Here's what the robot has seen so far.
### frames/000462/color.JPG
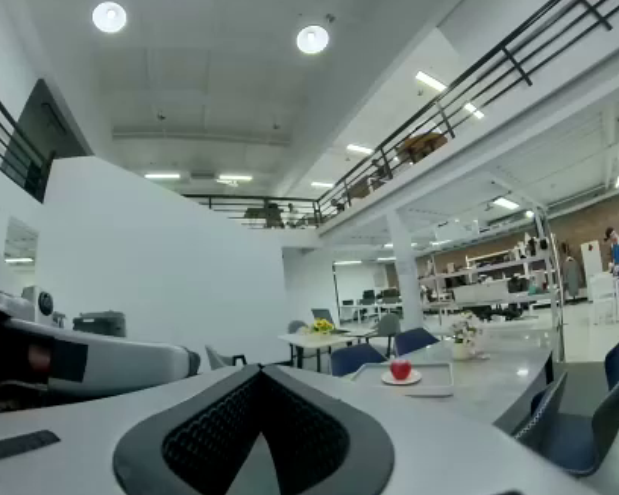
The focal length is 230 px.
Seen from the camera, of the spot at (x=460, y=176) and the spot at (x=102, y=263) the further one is the spot at (x=460, y=176).
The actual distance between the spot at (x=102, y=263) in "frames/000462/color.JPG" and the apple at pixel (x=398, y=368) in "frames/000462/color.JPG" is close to 3.33 m.
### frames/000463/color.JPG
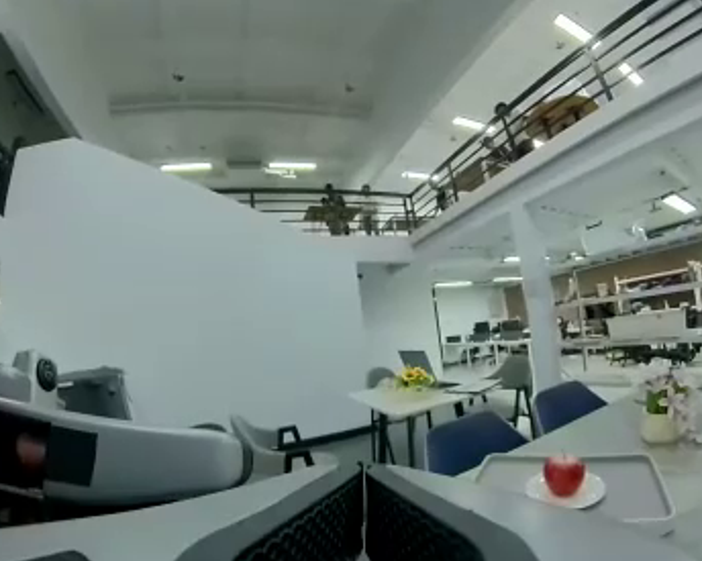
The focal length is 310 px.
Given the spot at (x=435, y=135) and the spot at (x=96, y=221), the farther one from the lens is the spot at (x=435, y=135).
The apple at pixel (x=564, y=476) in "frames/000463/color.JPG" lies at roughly 0.41 m from the camera.
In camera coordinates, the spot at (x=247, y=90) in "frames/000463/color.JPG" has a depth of 5.39 m.
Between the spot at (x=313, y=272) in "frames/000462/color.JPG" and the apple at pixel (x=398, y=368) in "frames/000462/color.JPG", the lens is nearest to the apple at pixel (x=398, y=368) in "frames/000462/color.JPG".
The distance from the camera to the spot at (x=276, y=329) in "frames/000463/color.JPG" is 3.02 m.
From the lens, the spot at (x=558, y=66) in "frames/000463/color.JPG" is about 2.67 m away.
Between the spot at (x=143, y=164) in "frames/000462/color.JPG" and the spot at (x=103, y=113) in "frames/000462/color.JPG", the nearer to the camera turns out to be the spot at (x=103, y=113) in "frames/000462/color.JPG".
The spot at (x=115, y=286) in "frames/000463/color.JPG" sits 2.42 m from the camera.
